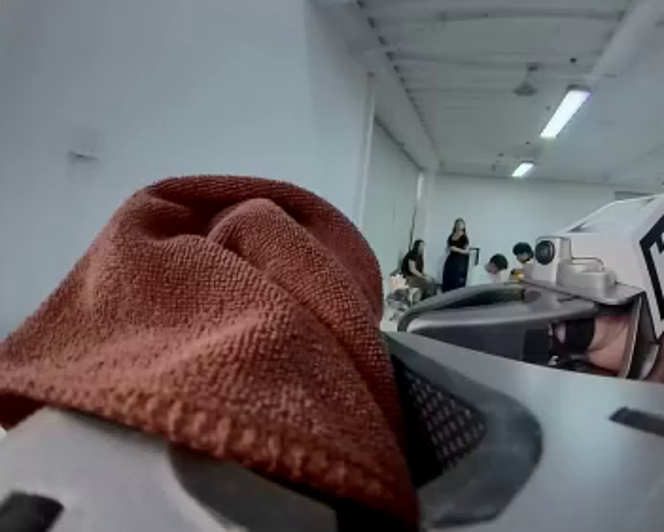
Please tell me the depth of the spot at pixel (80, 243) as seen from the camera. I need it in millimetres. About 642 mm.
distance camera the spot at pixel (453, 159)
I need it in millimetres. About 3836 mm.
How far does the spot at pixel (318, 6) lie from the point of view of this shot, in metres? About 1.178 m.
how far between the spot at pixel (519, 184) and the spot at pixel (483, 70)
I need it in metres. About 2.487 m.
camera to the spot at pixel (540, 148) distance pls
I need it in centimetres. About 280.6 cm.
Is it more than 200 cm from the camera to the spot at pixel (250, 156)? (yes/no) No.
